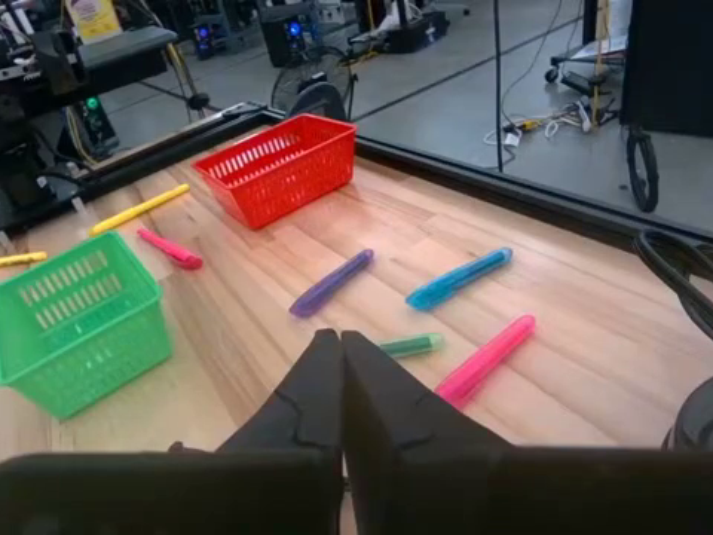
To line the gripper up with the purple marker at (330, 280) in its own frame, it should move 0.018 meters to the right and 0.081 meters down.
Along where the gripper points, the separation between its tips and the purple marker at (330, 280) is 0.248 meters.
